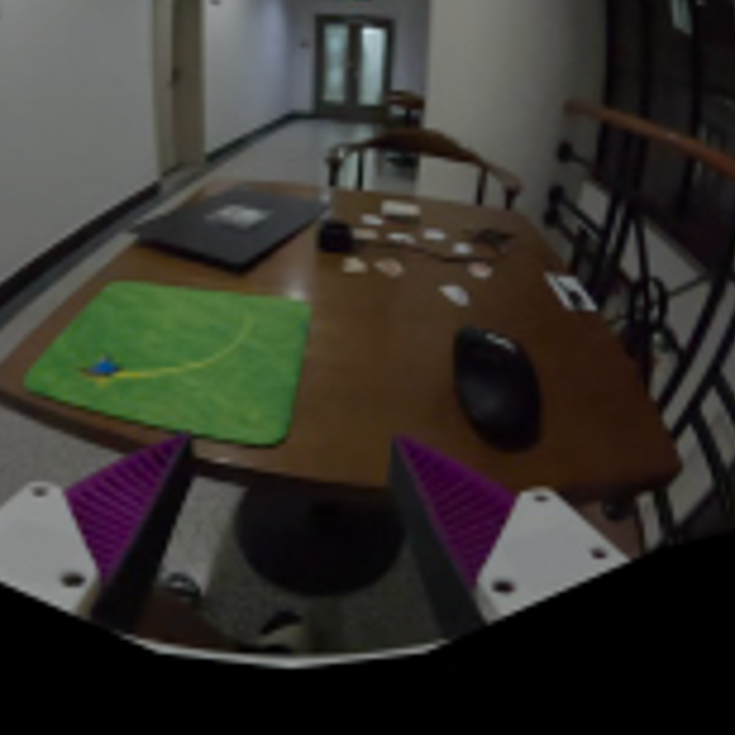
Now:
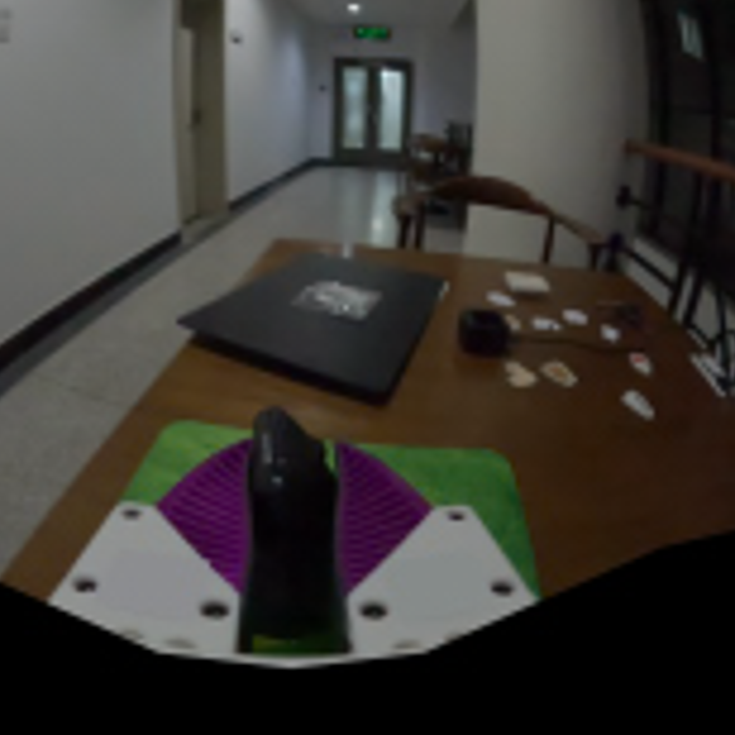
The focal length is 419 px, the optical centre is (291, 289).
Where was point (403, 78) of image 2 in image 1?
[384, 36]
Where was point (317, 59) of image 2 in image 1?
[298, 17]
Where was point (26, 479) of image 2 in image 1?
hidden
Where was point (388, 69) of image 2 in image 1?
[370, 26]
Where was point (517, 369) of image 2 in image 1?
[354, 262]
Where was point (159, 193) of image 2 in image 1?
[139, 146]
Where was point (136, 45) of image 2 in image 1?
[117, 12]
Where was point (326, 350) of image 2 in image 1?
[216, 244]
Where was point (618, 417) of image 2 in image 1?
[428, 299]
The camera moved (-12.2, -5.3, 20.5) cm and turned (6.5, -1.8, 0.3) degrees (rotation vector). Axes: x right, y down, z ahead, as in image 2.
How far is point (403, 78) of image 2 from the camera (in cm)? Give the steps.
Same point in image 1: (384, 36)
Lens distortion: too large to triangulate
Depth by eye: about 588.0 cm
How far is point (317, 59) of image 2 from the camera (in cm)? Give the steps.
Same point in image 1: (298, 17)
Lens distortion: too large to triangulate
Depth by eye: about 608.1 cm
